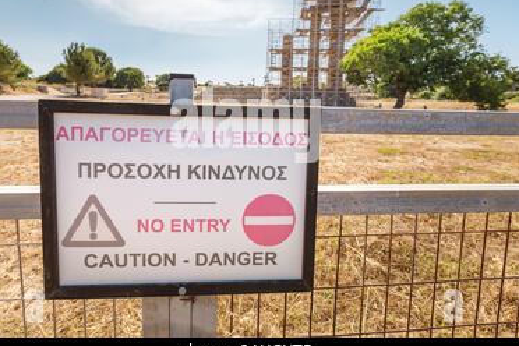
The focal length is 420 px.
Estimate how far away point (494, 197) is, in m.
1.199
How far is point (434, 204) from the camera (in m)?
1.173
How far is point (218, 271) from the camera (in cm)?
100.9
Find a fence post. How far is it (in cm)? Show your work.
Location: (179, 309)
Opposite edges: (179, 336), (182, 74)
Apparent span = √((182 - 179)² + (336 - 74)²) = 262 px
Physical span ≈ 66.9 cm
Depth = focal length · physical span / apparent span = 420 · 66.9 / 262 = 107.2 cm
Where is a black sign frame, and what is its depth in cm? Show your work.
Location: (158, 288)
Opposite edges: (41, 187), (314, 246)
Apparent span = √((314 - 41)² + (246 - 187)²) = 279 px
Physical span ≈ 63.5 cm
Depth = focal length · physical span / apparent span = 420 · 63.5 / 279 = 95.6 cm
